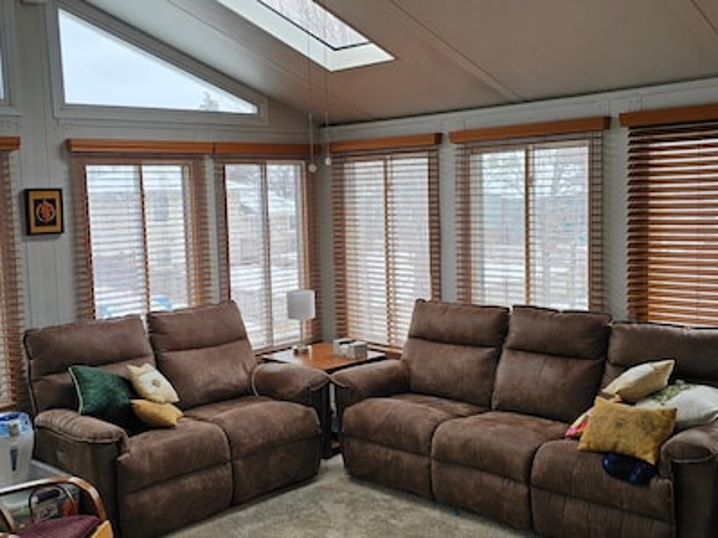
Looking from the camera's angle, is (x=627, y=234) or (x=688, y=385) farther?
(x=627, y=234)

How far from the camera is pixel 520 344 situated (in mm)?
4768

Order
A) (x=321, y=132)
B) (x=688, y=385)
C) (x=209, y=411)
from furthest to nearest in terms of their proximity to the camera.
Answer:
(x=321, y=132) > (x=209, y=411) > (x=688, y=385)

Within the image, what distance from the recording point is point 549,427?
4294mm

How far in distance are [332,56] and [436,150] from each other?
981 millimetres

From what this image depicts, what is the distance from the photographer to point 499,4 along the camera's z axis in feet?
13.4

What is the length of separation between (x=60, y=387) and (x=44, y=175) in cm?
135

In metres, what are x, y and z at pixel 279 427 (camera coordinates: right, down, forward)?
(-0.44, 0.88, 4.58)

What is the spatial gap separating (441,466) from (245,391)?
141 cm

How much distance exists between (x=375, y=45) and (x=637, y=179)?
1.70 metres

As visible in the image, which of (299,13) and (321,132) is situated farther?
(321,132)

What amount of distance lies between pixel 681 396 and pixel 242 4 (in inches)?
126

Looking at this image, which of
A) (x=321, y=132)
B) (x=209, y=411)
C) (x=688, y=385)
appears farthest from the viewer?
(x=321, y=132)

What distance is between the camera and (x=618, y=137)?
4.84 meters

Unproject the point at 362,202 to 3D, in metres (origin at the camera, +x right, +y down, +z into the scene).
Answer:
(0.02, -0.50, 6.23)

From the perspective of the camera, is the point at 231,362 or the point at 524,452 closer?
the point at 524,452

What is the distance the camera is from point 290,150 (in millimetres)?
6178

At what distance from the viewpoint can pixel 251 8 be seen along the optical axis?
490 centimetres

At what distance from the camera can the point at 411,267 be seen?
5977mm

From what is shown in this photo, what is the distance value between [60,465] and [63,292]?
4.13ft

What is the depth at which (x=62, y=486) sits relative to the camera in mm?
3622

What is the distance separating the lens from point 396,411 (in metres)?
4.60

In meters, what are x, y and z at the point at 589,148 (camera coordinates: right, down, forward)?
(1.34, -0.70, 4.92)
